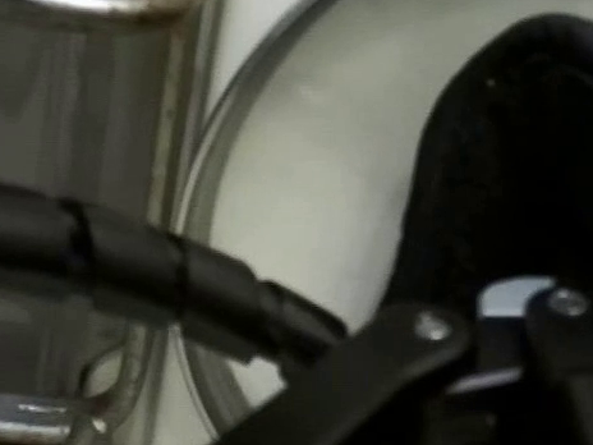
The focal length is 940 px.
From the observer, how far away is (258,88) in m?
0.184

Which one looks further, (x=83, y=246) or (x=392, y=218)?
(x=392, y=218)

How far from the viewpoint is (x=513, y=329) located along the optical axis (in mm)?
127

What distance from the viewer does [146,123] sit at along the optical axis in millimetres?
194

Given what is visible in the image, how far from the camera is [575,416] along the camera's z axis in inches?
3.70

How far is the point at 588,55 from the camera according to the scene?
5.51 inches

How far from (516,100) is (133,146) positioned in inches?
3.23

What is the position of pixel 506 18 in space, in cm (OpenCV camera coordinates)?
(4.0, -3.9, 17.6)

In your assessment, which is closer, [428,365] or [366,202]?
[428,365]

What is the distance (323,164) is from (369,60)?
0.024m

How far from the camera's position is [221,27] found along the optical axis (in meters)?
0.178

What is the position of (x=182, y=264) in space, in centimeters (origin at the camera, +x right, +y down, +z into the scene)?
(-1.5, 0.6, 13.6)

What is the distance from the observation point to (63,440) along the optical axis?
21.7cm

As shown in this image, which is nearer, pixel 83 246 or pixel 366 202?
pixel 83 246

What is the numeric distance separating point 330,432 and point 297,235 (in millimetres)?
98

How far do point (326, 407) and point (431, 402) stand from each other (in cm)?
1.5

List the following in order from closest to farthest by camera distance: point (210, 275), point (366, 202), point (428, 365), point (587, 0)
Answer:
point (428, 365), point (210, 275), point (587, 0), point (366, 202)

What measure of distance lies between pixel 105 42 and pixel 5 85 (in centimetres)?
2.3

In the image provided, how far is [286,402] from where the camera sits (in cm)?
11.0

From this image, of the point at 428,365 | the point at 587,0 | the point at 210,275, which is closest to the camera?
the point at 428,365

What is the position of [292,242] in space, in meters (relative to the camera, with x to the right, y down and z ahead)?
(0.000, 0.004, 0.199)

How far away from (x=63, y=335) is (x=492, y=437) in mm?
126

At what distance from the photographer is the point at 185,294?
13.6 centimetres
